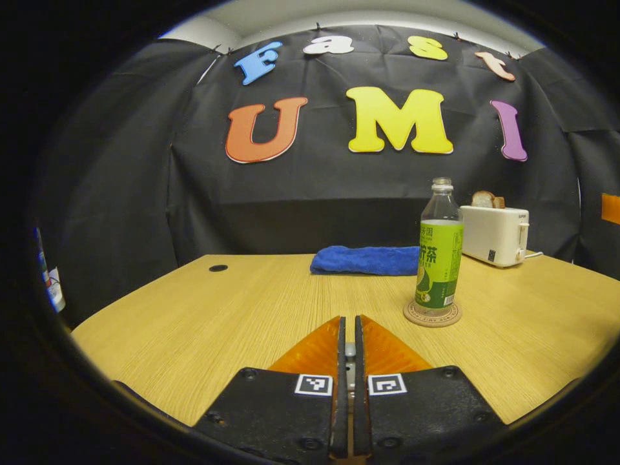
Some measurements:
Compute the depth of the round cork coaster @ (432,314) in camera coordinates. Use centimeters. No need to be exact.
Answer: about 21cm
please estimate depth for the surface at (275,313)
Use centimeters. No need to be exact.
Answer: about 28cm
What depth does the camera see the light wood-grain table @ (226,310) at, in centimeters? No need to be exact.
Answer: about 28cm
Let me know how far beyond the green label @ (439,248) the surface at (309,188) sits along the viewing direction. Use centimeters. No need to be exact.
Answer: about 37cm
